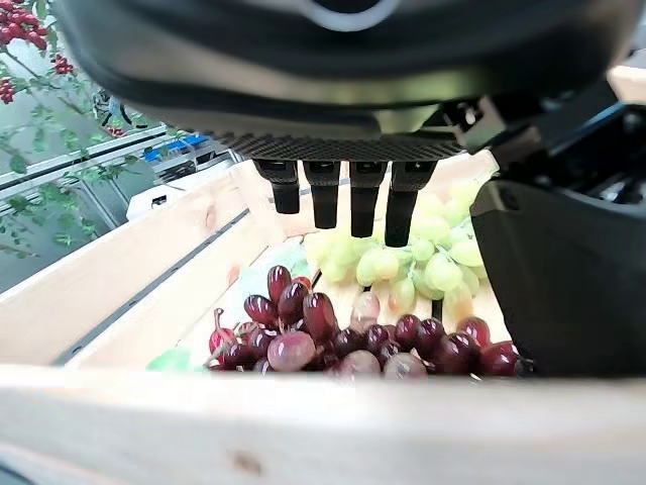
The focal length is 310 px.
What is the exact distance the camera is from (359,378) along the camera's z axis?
0.498ft

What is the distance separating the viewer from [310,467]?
0.242ft

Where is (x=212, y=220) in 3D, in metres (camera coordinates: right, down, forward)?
(-0.156, -0.040, 0.379)

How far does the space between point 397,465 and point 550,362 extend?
4.2cm

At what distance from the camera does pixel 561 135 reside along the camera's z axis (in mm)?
52

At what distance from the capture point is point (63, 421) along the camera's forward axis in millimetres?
105

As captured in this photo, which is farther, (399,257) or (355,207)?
(399,257)

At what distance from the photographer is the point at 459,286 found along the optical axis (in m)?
0.223

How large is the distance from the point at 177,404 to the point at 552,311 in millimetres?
93

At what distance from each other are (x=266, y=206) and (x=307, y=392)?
385 mm

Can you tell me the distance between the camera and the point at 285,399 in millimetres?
72

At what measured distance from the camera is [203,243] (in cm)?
36.1

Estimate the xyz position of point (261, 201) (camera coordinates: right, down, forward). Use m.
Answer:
(-0.107, -0.073, 0.430)

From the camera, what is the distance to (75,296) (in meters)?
0.235

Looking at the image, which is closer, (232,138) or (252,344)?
(232,138)

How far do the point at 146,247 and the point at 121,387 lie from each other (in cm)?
24.2

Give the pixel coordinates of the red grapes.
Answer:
(332, 338)

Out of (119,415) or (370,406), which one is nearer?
(370,406)
